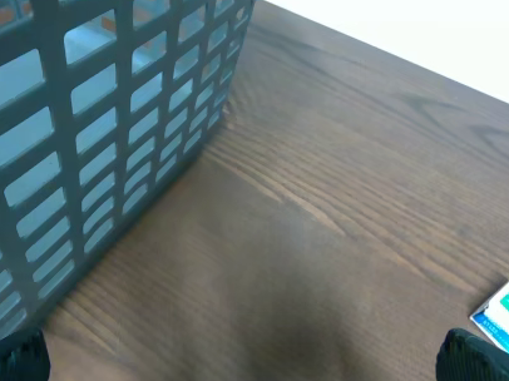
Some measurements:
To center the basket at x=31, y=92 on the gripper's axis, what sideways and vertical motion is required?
left 0.067 m; up 0.048 m
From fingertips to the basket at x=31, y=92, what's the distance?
0.104 m
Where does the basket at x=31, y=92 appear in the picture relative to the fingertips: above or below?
above
